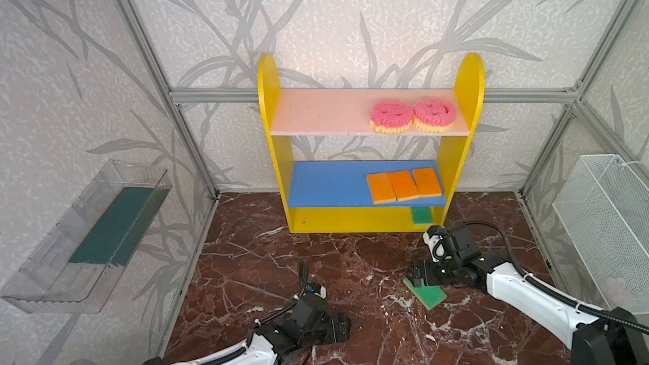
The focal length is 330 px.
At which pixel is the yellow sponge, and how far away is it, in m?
(381, 189), 1.042 m
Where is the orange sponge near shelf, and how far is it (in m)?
(427, 184), 1.039 m
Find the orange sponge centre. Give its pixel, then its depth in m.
(403, 185), 1.038 m
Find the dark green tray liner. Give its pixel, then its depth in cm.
(122, 229), 65.0 cm
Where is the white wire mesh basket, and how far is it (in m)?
(643, 257), 0.627 m
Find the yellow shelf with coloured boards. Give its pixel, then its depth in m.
(321, 196), 1.018 m
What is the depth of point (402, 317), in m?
0.923
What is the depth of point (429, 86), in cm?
97.2
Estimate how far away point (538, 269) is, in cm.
102.9
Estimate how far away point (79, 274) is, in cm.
63.4
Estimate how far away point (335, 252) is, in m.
1.063
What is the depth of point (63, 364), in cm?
64.6
